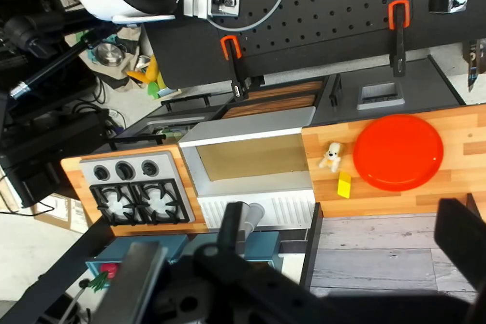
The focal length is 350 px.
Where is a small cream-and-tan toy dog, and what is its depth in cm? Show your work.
Location: (331, 158)
Endpoints: (328, 167), (337, 142)
Apparent span = sqrt((337 - 328)**2 + (167 - 142)**2) = 27 px
Physical span ~ 6.0 cm
Depth = focal length * physical span / apparent span = 350 * 6.0 / 27 = 77.8 cm
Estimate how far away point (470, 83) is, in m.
0.888
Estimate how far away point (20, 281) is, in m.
2.413
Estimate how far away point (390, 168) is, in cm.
77.6
